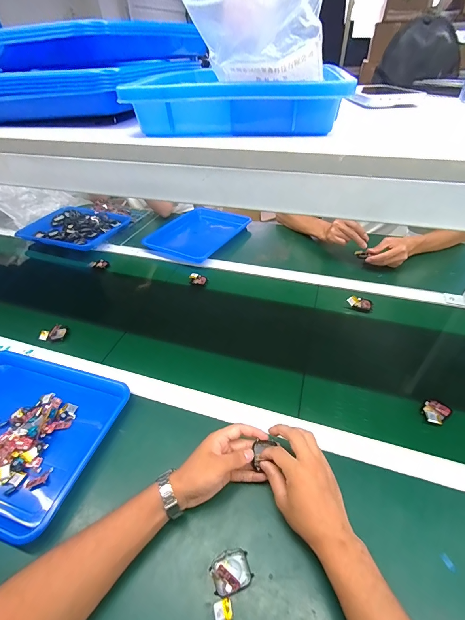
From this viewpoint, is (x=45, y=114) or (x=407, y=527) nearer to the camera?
(x=45, y=114)

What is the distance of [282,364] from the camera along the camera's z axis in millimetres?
702

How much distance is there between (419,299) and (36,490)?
82.8 cm

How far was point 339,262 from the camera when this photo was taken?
2.902 ft

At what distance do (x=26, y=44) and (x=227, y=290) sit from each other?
55.5 centimetres

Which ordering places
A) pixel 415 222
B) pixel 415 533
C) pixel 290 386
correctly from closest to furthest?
pixel 415 222
pixel 415 533
pixel 290 386

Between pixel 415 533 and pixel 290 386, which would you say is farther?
pixel 290 386

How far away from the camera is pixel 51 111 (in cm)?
35.8

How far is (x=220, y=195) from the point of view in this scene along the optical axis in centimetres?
30.2

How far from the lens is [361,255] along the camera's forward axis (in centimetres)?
82.4

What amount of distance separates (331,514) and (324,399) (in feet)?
0.684

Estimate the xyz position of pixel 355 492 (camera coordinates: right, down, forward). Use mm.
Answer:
(177, 263, 430)

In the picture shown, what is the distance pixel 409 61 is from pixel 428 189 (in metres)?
0.561

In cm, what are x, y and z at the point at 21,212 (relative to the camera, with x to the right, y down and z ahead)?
(-78.1, -36.3, 110.9)

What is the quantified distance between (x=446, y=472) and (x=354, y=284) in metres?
0.437

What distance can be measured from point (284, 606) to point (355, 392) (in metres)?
0.320

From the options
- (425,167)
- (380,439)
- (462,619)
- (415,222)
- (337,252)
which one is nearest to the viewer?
(425,167)

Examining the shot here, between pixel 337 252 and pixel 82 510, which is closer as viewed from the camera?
pixel 82 510

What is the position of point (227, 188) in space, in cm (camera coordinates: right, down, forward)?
(-0.5, -12.0, 29.6)

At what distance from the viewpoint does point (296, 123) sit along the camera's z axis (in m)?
0.282

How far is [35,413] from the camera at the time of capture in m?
0.507

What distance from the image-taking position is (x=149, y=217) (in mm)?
1126

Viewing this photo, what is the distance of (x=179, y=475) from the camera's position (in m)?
0.390
